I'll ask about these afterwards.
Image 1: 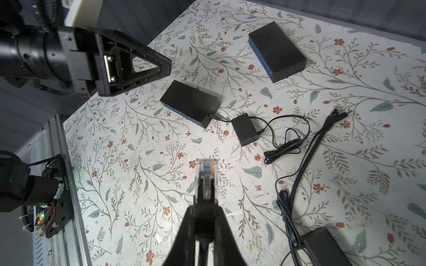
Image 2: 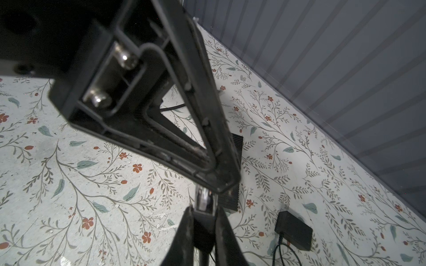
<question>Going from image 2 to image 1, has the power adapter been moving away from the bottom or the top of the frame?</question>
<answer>The bottom.</answer>
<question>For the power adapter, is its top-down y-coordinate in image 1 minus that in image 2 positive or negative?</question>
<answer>Negative.</answer>
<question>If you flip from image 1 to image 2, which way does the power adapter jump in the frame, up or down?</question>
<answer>Down.</answer>
